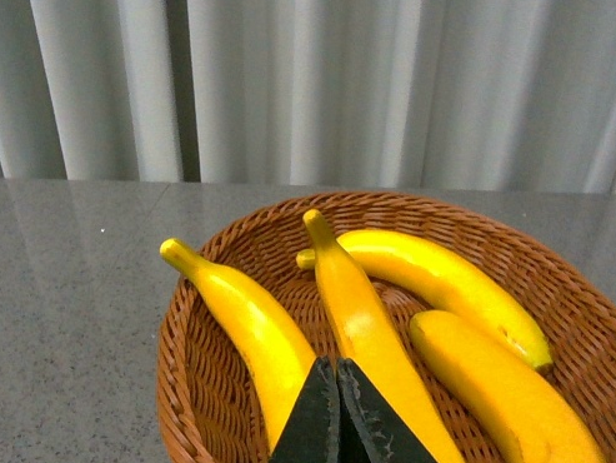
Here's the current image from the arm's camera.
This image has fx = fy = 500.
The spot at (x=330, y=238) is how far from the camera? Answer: 29.9 cm
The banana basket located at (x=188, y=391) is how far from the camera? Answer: 22.1 cm
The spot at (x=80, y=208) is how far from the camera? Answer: 54.3 cm
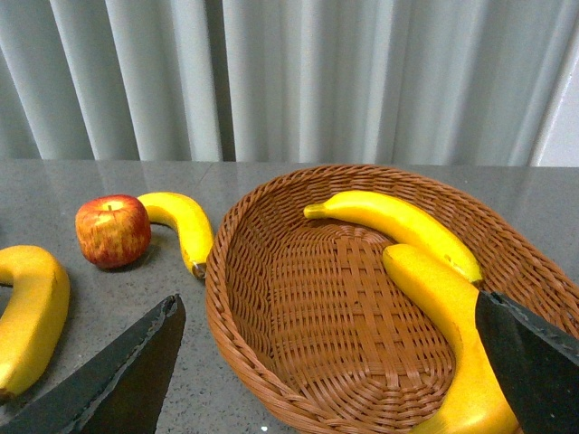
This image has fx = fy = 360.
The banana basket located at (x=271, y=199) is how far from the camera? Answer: 38.5 cm
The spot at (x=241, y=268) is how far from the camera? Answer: 29.9 cm
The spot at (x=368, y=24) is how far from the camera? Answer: 54.3 cm
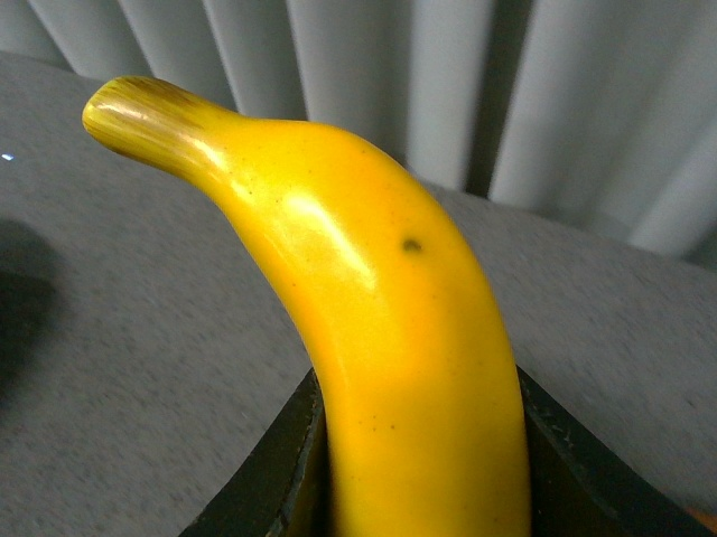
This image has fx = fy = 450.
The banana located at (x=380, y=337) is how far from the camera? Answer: 7.2 cm
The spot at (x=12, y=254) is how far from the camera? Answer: 37.1 cm
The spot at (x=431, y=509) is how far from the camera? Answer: 6.7 cm
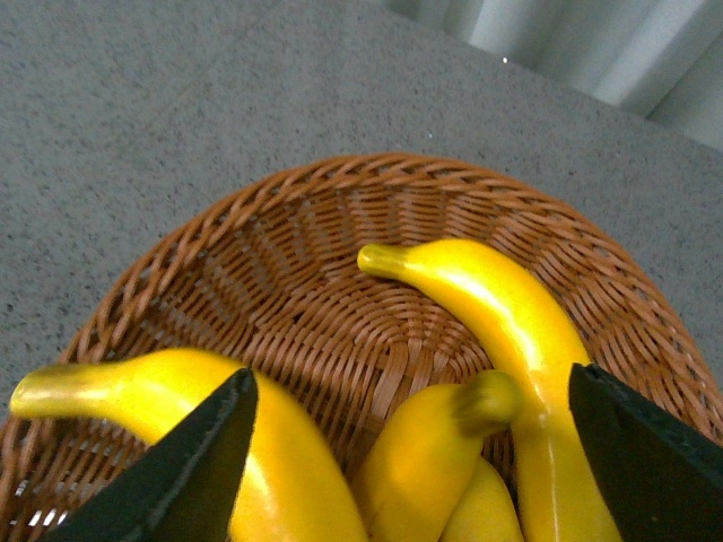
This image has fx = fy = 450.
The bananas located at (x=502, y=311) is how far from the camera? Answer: 20.6 cm
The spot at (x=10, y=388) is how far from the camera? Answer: 21.0 cm
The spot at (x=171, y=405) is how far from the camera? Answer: 14.8 cm
